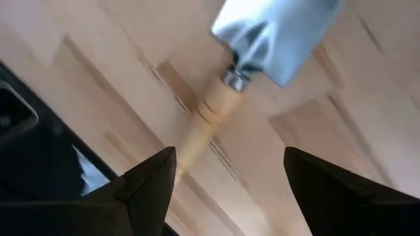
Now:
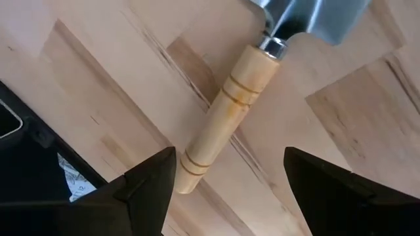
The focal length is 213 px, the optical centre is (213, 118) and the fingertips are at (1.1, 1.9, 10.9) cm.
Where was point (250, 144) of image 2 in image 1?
[225, 150]
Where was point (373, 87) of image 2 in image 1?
[320, 115]
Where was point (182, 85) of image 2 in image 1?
[169, 97]
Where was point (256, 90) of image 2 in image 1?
[222, 115]
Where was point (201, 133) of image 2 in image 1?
[182, 142]
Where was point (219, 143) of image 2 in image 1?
[196, 151]
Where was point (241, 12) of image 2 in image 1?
[214, 47]
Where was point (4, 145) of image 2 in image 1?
[24, 134]
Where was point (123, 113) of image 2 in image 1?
[122, 115]
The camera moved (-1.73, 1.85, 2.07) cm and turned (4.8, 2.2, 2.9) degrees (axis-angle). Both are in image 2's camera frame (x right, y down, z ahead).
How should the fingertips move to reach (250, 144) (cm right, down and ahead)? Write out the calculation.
Match in image 1: (225, 150)
Lens distortion: small
With the camera's turn undone = (225, 150) rotated by (-4.8, -2.2, -2.9) degrees = (219, 168)
Shift in x = 219 − 250 = -31 px
Pixels from centre = 219 − 213 = 6 px
Depth = (focal length × move right − pixels from centre × move ahead) ÷ shift = (213 × (-1.73) − 6 × 2.07) ÷ (-31) = (-368.49 − 12.42) ÷ (-31) = -380.91 ÷ (-31) = 12.3 cm
Right of the camera = (x − centre x) × depth ÷ focal length = (250 − 213) × 12.3 ÷ 213 = 2.1 cm
Down from the camera = (y − centre y) × depth ÷ focal length = (144 − 118) × 12.3 ÷ 213 = 1.5 cm
From the fingertips = (right, down, depth) − fingertips = (2.1, 1.5, 12.3) − (1.1, 1.9, 10.9) = (1.0, -0.4, 1.4) cm
Between the fingers? maybe
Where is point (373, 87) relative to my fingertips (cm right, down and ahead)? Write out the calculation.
Match in image 1: (320, 115)
Lens distortion: small
With the camera's turn undone = (320, 115) rotated by (-4.8, -2.2, -2.9) degrees = (310, 128)
Shift in x = 310 − 373 = -63 px
Pixels from centre = 310 − 213 = 97 px
Depth = (focal length × move right − pixels from centre × move ahead) ÷ shift = (213 × (-1.73) − 97 × 2.07) ÷ (-63) = (-368.49 − 200.79) ÷ (-63) = -569.28 ÷ (-63) = 9.0 cm
Right of the camera = (x − centre x) × depth ÷ focal length = (373 − 213) × 9.0 ÷ 213 = 6.8 cm
Down from the camera = (y − centre y) × depth ÷ focal length = (87 − 118) × 9.0 ÷ 213 = -1.3 cm
From the fingertips = (right, down, depth) − fingertips = (6.8, -1.3, 9.0) − (1.1, 1.9, 10.9) = (5.7, -3.2, -1.9) cm
Between the fingers? no
